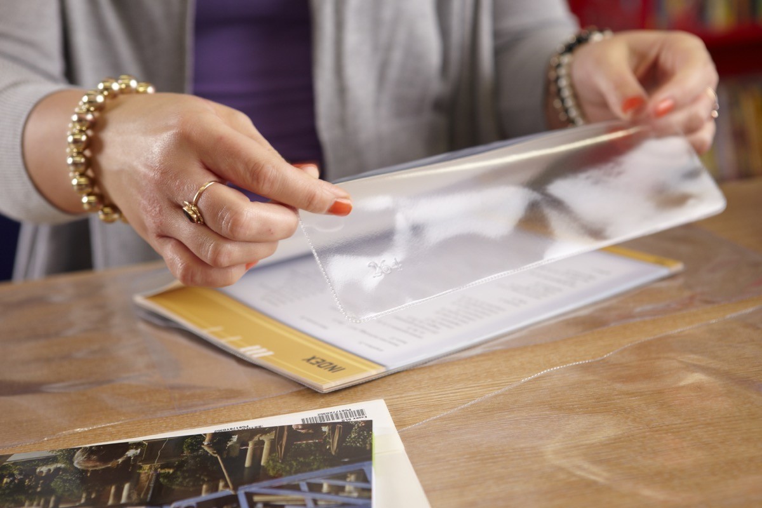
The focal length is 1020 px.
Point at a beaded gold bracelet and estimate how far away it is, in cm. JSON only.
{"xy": [83, 141], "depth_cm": 52.3}
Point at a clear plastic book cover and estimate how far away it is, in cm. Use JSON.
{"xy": [505, 211], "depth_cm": 50.3}
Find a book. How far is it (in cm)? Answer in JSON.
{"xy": [390, 342], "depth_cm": 49.9}
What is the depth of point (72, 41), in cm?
72.1
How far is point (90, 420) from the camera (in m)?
0.458
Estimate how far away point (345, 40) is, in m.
0.754
